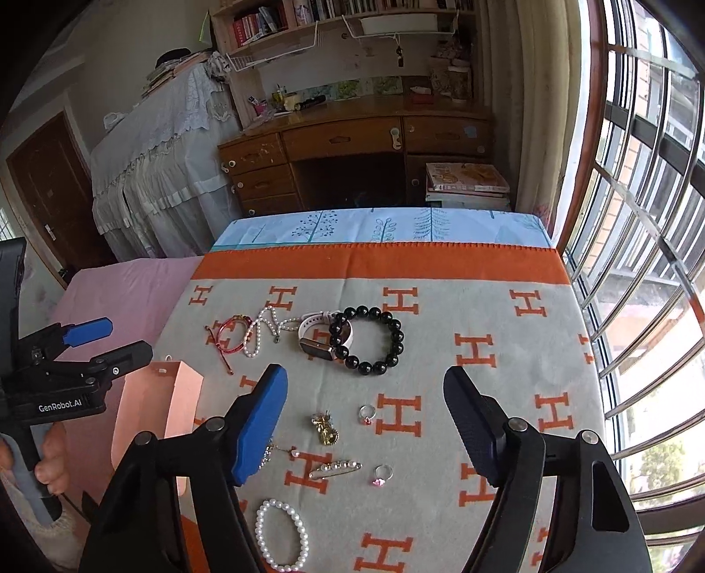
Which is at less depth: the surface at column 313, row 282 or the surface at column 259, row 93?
the surface at column 313, row 282

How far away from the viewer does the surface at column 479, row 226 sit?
roughly 422 mm

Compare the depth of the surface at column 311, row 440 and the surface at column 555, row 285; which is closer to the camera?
the surface at column 311, row 440

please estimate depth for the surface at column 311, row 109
roughly 1089 mm

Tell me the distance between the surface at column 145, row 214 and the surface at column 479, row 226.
roughly 1771 mm

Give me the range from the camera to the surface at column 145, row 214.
roughly 1184 mm

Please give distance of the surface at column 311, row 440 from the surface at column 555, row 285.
roughly 377 mm

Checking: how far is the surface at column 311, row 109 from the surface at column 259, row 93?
roughly 404 mm

